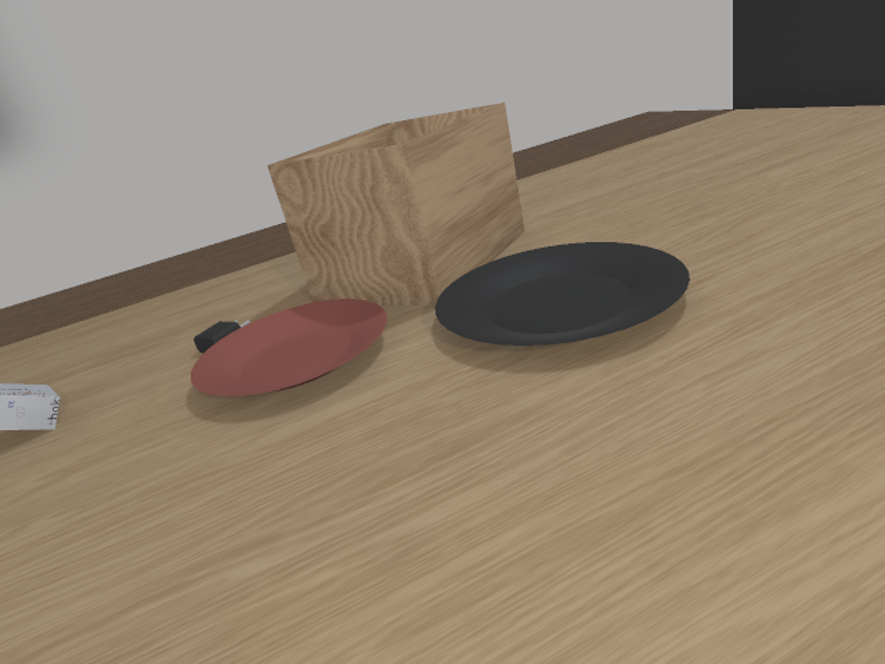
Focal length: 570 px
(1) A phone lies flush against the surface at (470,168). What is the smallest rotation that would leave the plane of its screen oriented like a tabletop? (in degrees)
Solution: 90
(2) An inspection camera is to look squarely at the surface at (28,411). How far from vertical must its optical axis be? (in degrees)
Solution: 90
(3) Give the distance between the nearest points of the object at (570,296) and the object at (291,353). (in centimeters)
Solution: 4.7
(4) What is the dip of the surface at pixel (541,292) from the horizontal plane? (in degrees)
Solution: 0
